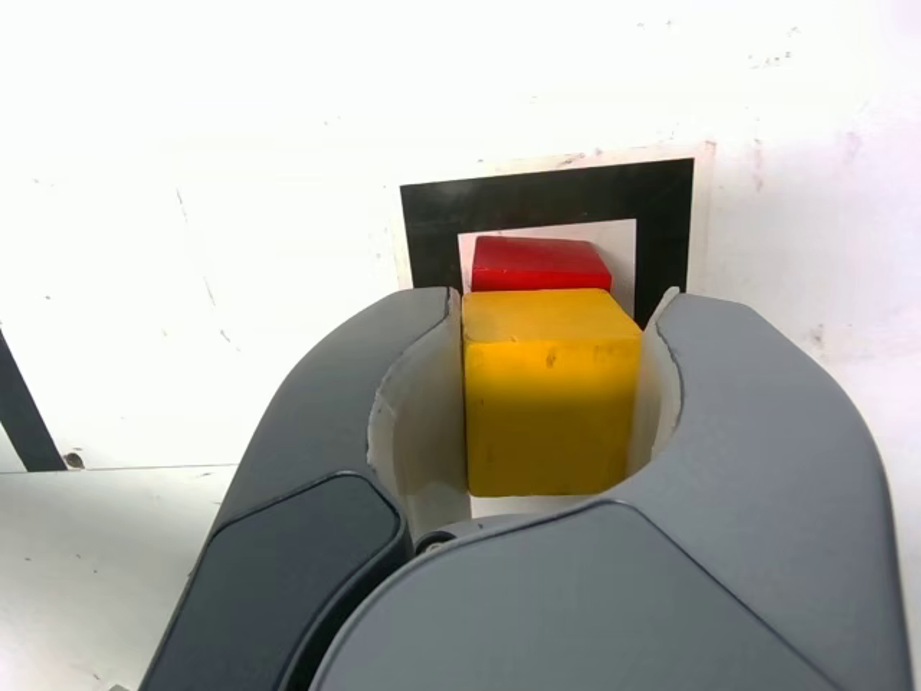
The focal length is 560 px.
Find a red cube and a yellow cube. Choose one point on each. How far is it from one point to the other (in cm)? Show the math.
Red cube: pixel (541, 264), depth ≈ 16.6 cm
Yellow cube: pixel (549, 387), depth ≈ 11.8 cm
Offset in the image plane ≈ 3.3 cm
Depth offset = 16.6 - 11.8 = 4.8 cm
Straight-line distance = sqrt(offset in the image plane^2 + depth offset^2) = sqrt(3.3^2 + 4.8^2) = 5.8 cm
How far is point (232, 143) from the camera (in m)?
0.189
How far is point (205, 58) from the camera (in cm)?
17.9
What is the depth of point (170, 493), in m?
0.253
